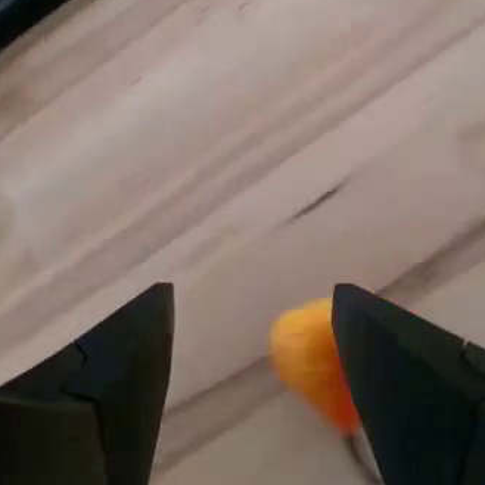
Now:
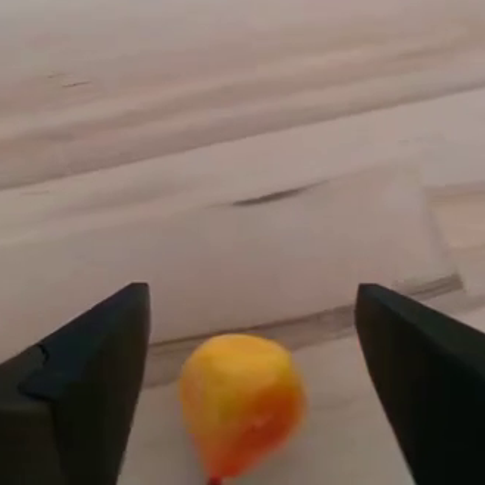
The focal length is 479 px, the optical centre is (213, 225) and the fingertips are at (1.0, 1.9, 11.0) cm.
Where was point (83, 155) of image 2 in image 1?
[162, 230]
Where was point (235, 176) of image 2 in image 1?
[282, 197]
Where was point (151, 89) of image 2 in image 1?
[196, 159]
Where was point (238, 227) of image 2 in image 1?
[297, 237]
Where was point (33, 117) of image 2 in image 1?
[119, 218]
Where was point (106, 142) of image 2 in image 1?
[176, 214]
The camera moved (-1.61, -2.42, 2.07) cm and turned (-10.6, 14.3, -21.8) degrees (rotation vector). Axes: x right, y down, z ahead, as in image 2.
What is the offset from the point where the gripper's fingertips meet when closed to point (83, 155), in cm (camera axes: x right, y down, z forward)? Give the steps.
Same point in image 1: (162, 230)
Lens distortion: small
With the camera's turn undone = (162, 230) rotated by (10.6, -14.3, 21.8) degrees = (55, 95)
Disparity in y = 95 - 155 = -60 px
Pixels from centre = 95 - 225 = -130 px
Depth = (focal length * move down - pixels from centre * move ahead) / disparity = (479 * (-2.42) - (-130) * 2.07) / (-60) = (-1159.18 - (-269.1)) / (-60) = -890.08 / (-60) = 14.8 cm
Right of the camera = (x - centre x) * depth / focal length = (83 - 213) * 14.8 / 479 = -4.0 cm
Down from the camera = (y - centre y) * depth / focal length = (155 - 225) * 14.8 / 479 = -2.2 cm
Offset = (right, down, depth) - fingertips = (-4.0, -2.2, 14.8) - (1.0, 1.9, 11.0) = (-5.0, -4.1, 3.8) cm
Between the fingers? no
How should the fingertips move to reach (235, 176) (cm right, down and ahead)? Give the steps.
Same point in image 1: (282, 197)
Lens distortion: small
With the camera's turn undone = (282, 197) rotated by (10.6, -14.3, 21.8) degrees = (187, 114)
Disparity in y = 114 - 176 = -62 px
Pixels from centre = 114 - 225 = -111 px
Depth = (focal length * move down - pixels from centre * move ahead) / disparity = (479 * (-2.42) - (-111) * 2.07) / (-62) = (-1159.18 - (-229.77)) / (-62) = -929.41 / (-62) = 15.0 cm
Right of the camera = (x - centre x) * depth / focal length = (235 - 213) * 15.0 / 479 = 0.7 cm
Down from the camera = (y - centre y) * depth / focal length = (176 - 225) * 15.0 / 479 = -1.5 cm
Offset = (right, down, depth) - fingertips = (0.7, -1.5, 15.0) - (1.0, 1.9, 11.0) = (-0.3, -3.4, 4.0) cm
Between the fingers? no
